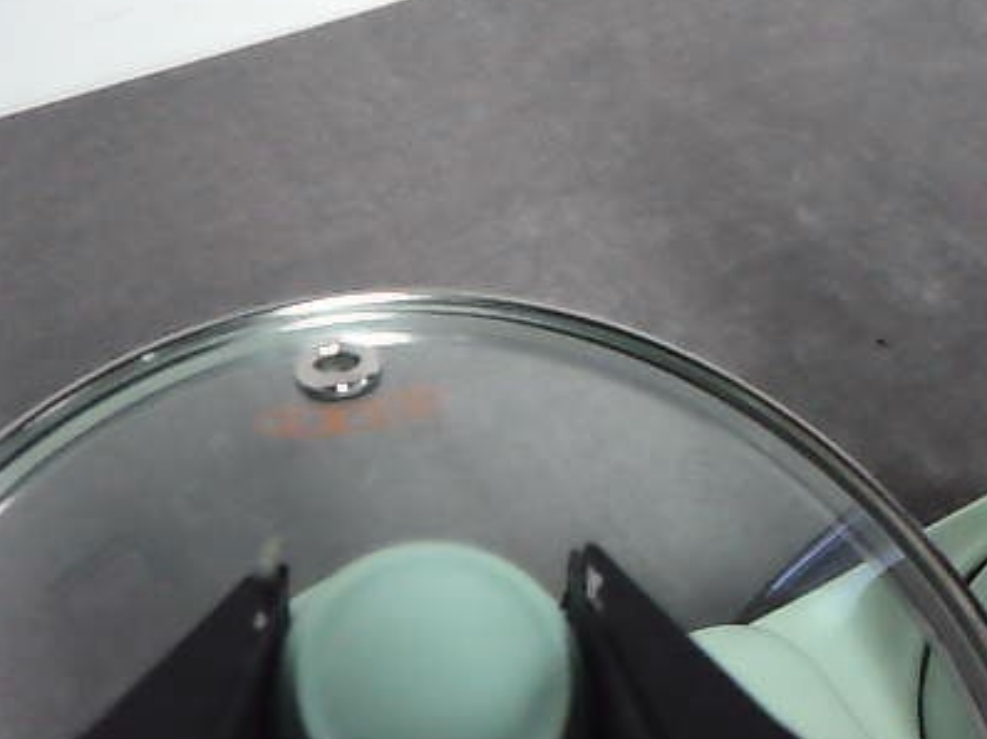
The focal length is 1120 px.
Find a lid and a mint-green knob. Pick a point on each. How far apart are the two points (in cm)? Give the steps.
Lid: at (321, 432), depth: about 16.6 cm
Mint-green knob: at (430, 660), depth: about 10.4 cm
Gap in the image plane: about 2.2 cm
Depth gap = 16.6 - 10.4 = 6.2 cm
Total distance = sqrt(gap in the image plane^2 + depth gap^2) = sqrt(2.2^2 + 6.2^2) = 6.6 cm
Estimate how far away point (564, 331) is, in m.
0.178
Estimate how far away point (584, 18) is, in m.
0.594
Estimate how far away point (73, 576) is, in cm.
15.3
